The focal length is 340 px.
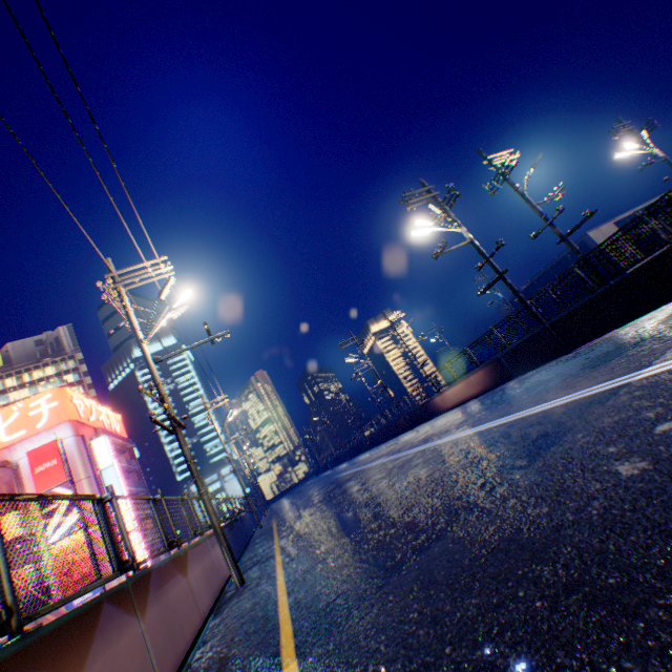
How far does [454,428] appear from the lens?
1166 cm

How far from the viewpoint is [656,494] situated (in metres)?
2.22

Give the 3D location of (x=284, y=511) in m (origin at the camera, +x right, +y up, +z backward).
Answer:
(-3.68, -12.45, -23.78)

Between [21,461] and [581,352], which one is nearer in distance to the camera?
[581,352]

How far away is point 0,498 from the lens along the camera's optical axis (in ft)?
10.4

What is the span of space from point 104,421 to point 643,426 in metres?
51.4

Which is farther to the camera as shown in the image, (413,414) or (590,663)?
(413,414)

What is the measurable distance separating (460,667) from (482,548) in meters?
1.20

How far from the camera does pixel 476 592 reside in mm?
2355

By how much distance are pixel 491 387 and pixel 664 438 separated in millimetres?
16296

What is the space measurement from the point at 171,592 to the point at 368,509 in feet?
12.6

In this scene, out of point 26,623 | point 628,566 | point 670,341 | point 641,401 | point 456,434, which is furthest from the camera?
point 456,434

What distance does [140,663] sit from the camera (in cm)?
366

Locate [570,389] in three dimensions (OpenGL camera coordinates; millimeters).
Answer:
(4720, -1066, -6758)

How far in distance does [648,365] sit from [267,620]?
21.5 ft

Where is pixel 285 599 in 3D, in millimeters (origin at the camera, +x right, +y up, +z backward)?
(-723, -3734, -4770)

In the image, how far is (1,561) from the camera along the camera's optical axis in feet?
8.59

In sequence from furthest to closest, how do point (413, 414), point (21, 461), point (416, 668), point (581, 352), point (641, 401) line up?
point (21, 461) → point (413, 414) → point (581, 352) → point (641, 401) → point (416, 668)

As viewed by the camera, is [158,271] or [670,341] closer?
[670,341]

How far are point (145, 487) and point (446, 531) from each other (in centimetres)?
5333

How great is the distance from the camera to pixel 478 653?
184 cm

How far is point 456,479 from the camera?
5422 mm

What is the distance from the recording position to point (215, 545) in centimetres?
971
